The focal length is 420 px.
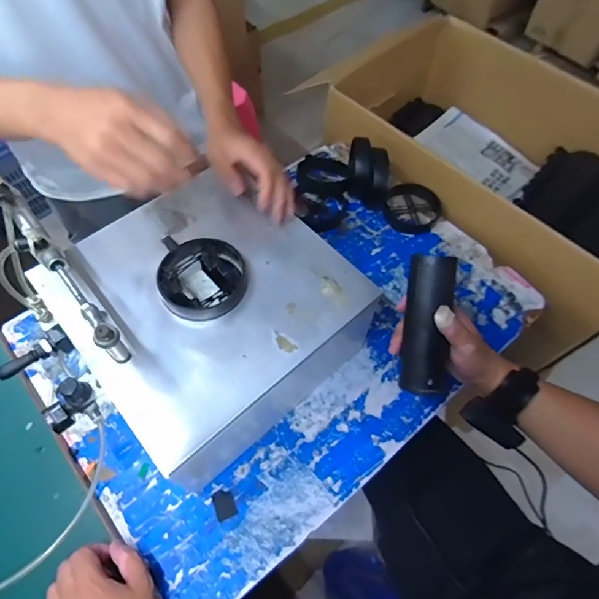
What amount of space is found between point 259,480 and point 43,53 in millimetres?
586

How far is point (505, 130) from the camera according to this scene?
1.20 meters

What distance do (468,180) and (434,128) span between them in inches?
15.05

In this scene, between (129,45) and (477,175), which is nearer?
(129,45)

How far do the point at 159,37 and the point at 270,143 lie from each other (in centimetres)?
136.9

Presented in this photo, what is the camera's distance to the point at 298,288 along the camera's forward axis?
497 millimetres

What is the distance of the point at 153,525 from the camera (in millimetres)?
515

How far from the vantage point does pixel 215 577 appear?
488mm

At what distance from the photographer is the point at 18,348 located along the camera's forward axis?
0.63 metres

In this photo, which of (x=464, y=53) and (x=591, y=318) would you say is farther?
(x=464, y=53)

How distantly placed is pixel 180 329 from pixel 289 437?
21.7 centimetres

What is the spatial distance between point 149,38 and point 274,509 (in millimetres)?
647

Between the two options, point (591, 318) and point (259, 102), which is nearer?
point (591, 318)

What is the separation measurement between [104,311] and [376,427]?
376mm

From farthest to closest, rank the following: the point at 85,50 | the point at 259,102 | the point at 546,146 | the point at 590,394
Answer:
1. the point at 259,102
2. the point at 590,394
3. the point at 546,146
4. the point at 85,50

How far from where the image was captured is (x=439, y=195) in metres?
0.77

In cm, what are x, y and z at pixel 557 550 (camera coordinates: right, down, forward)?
(33.3, 32.4, 54.8)

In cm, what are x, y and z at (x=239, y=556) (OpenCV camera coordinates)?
(-7.1, 30.2, 49.9)

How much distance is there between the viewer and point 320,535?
2.773ft

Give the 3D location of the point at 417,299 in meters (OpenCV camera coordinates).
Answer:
(0.140, 0.000, 0.504)

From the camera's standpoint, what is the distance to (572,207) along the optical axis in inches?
37.78

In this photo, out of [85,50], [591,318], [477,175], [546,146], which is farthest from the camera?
[546,146]

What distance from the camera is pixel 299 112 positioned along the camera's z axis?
1.83 meters
